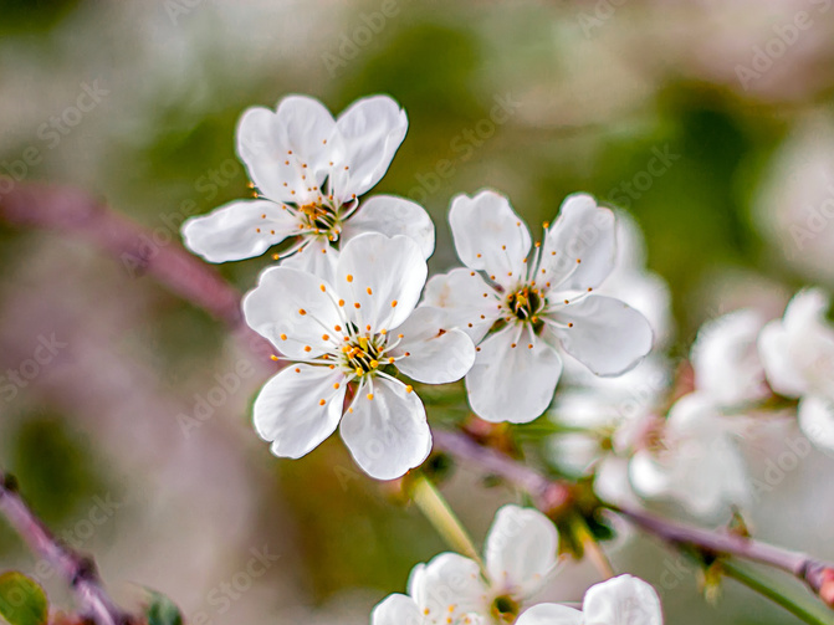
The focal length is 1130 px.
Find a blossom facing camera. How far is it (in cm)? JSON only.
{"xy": [312, 184], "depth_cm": 12.6}
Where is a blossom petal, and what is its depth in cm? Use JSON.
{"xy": [239, 230], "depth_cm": 12.7}
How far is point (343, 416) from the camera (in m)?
0.119
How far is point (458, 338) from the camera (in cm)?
11.4
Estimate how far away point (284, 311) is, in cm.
11.5
